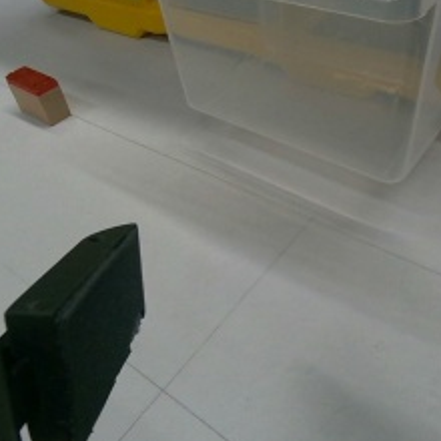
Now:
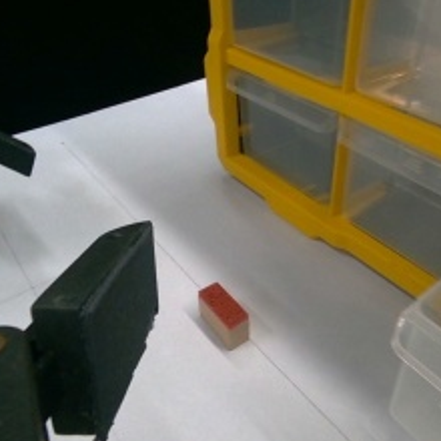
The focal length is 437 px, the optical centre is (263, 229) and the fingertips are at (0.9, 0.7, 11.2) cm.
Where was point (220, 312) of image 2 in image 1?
[27, 85]
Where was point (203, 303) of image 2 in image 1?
[12, 86]
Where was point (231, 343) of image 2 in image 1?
[50, 118]
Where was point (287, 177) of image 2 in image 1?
out of view
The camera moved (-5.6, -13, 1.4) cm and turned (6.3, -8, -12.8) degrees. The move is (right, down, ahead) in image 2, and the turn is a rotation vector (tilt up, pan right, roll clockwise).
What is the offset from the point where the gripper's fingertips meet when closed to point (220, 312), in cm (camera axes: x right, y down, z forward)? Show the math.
Same point in image 1: (27, 85)
Lens distortion: small
Corrected for the turn = (27, 85) rotated by (-6.3, 8, 12.8) degrees = (135, 105)
Disparity in y = 105 - 312 = -207 px
Pixels from centre = 105 - 229 = -124 px
Depth = (focal length * move down - pixels from centre * move ahead) / disparity = (437 * (-13) - (-124) * 1.4) / (-207) = (-5681 - (-173.6)) / (-207) = -5507.4 / (-207) = 26.6 cm
Right of the camera = (x - centre x) * depth / focal length = (220 - 263) * 26.6 / 437 = -2.6 cm
Down from the camera = (y - centre y) * depth / focal length = (312 - 229) * 26.6 / 437 = 5.1 cm
Offset = (right, down, depth) - fingertips = (-2.6, 5.1, 26.6) - (0.9, 0.7, 11.2) = (-3.5, 4.4, 15.4) cm
Is that point where the fingertips would close? no
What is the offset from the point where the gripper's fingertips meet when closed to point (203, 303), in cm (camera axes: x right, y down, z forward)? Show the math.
Same point in image 1: (12, 86)
Lens distortion: small
Corrected for the turn = (12, 86) rotated by (-6.3, 8, 12.8) degrees = (122, 104)
Disparity in y = 104 - 303 = -199 px
Pixels from centre = 104 - 229 = -125 px
Depth = (focal length * move down - pixels from centre * move ahead) / disparity = (437 * (-13) - (-125) * 1.4) / (-199) = (-5681 - (-175)) / (-199) = -5506 / (-199) = 27.7 cm
Right of the camera = (x - centre x) * depth / focal length = (203 - 263) * 27.7 / 437 = -3.8 cm
Down from the camera = (y - centre y) * depth / focal length = (303 - 229) * 27.7 / 437 = 4.7 cm
Offset = (right, down, depth) - fingertips = (-3.8, 4.7, 27.7) - (0.9, 0.7, 11.2) = (-4.7, 4.0, 16.5) cm
Is that point where the fingertips would close? no
